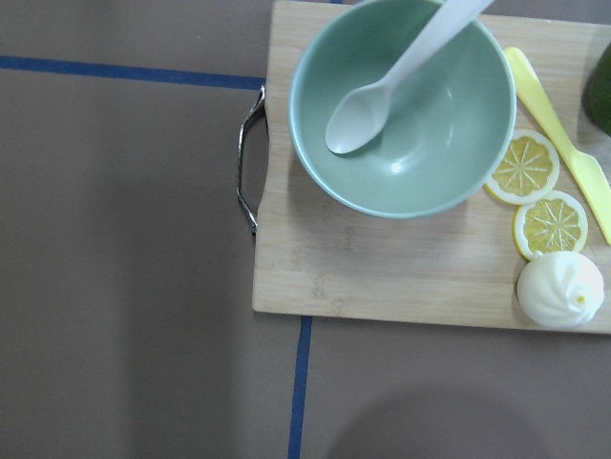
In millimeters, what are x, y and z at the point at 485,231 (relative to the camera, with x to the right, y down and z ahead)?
(139, 3, 343)

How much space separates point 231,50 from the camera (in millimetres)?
347

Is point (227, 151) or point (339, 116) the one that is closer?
point (339, 116)

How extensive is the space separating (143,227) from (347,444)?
0.792 ft

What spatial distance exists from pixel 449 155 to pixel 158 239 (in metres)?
0.229

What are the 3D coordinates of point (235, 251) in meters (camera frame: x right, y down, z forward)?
(-0.057, 0.018, 0.354)

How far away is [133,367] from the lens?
35.8 centimetres

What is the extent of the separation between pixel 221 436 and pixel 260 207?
190 millimetres

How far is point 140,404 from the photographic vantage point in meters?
0.359

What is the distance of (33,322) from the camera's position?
0.356m

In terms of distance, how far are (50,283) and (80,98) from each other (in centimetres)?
14.9

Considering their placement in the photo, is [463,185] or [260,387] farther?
[260,387]

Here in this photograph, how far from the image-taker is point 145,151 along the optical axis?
0.350m

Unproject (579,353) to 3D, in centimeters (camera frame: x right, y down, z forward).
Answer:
(22.3, 10.2, 36.0)

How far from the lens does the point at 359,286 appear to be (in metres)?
0.343

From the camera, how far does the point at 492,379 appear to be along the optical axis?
36.0 cm

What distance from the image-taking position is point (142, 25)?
1.135 feet

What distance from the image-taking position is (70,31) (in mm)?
346

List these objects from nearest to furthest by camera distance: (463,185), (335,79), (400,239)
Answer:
(463,185), (335,79), (400,239)

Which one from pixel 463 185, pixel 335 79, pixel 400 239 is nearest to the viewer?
pixel 463 185

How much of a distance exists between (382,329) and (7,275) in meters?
0.305

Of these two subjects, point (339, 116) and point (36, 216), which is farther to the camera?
point (36, 216)

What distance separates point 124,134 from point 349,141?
18.0 cm
